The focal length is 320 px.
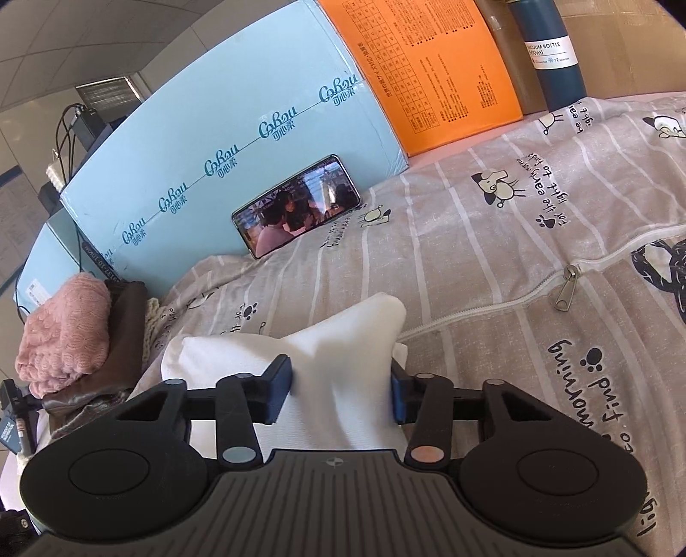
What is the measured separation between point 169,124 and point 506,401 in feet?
1.410

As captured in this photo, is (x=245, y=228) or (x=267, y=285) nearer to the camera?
(x=267, y=285)

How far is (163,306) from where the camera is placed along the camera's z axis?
42.7 cm

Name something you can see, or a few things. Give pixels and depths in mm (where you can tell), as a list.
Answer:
- light blue box (223,112): 335 mm
- white garment (343,355)
- phone (296,205): 394 mm
- blue bottle (553,46)
- orange box (433,69): 346 mm
- zipper (565,291): 143 mm

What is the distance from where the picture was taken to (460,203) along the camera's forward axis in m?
0.246

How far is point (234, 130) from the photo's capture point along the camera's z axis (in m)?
0.349

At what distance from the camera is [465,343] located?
0.524ft

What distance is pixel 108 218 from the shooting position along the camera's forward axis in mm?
381

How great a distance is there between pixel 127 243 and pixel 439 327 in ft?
1.442

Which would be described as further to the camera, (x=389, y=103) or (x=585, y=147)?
(x=389, y=103)

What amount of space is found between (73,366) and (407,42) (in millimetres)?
603

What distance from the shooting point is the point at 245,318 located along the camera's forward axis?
0.308 metres

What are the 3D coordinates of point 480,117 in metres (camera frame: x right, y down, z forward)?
(0.210, -0.238, 0.372)

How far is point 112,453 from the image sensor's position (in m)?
0.050

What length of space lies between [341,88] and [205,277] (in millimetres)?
295

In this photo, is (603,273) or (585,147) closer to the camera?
(603,273)

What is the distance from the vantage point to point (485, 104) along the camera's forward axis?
1.177ft

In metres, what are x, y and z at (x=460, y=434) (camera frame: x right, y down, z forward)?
(0.052, 0.060, 0.112)
